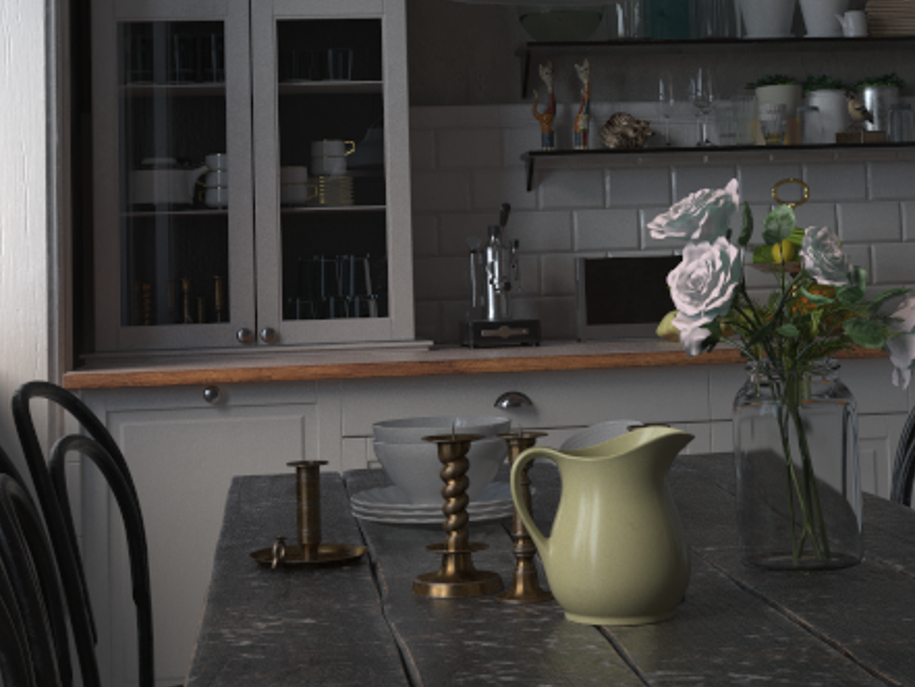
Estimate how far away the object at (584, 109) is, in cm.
511.7
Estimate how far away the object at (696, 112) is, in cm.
517.0
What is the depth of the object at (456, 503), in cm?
189.4
